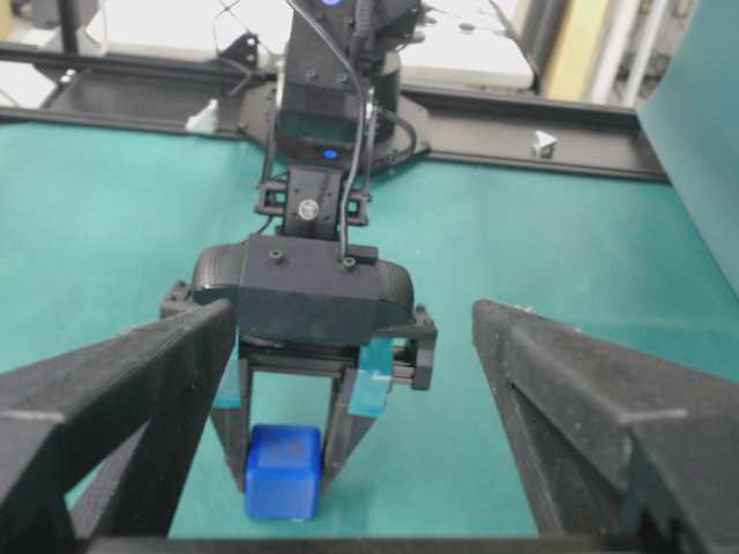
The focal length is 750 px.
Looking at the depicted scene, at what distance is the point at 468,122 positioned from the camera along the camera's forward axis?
831 millimetres

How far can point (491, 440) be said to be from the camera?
49.5 centimetres

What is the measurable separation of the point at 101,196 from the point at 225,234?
4.52 inches

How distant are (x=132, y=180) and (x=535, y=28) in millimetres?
1433

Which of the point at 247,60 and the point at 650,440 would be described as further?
the point at 247,60

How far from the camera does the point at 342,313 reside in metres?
0.288

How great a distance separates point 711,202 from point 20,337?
599 millimetres

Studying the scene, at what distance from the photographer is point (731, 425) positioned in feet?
0.276

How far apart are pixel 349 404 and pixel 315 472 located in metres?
0.057

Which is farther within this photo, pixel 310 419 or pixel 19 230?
pixel 19 230

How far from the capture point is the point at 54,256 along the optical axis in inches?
22.37

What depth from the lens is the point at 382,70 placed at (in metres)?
0.711

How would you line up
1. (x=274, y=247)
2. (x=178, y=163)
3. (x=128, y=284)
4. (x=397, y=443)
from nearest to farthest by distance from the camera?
(x=274, y=247), (x=397, y=443), (x=128, y=284), (x=178, y=163)

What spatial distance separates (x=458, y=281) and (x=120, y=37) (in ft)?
1.887

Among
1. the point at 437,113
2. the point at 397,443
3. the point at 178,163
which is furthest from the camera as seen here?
the point at 437,113

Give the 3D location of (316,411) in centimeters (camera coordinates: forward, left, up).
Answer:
(48.9, 3.0, -8.1)

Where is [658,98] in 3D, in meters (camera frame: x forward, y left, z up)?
(0.837, -0.329, 0.211)

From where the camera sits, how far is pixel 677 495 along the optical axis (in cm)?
7.7

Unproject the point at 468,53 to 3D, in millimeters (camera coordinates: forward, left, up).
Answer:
(1053, -147, 328)

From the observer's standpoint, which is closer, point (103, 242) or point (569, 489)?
point (569, 489)

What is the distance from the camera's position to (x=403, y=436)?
48.4 cm

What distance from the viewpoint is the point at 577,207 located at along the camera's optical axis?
0.732m

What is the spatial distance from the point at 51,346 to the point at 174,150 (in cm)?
28.0
